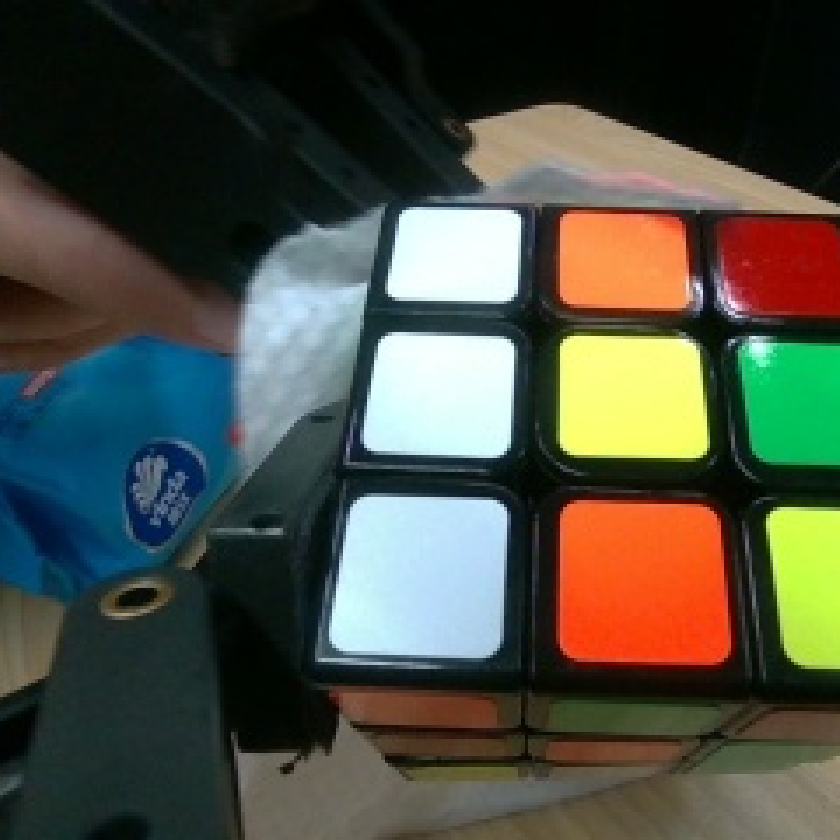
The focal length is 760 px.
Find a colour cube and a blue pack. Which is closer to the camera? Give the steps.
Colour cube: pixel (631, 596), depth ~ 7.1 cm
Blue pack: pixel (43, 481), depth ~ 20.9 cm
Depths: 7.1 < 20.9
Answer: colour cube
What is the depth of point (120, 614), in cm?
6.6
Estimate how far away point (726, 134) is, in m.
1.431
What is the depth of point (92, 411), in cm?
22.3
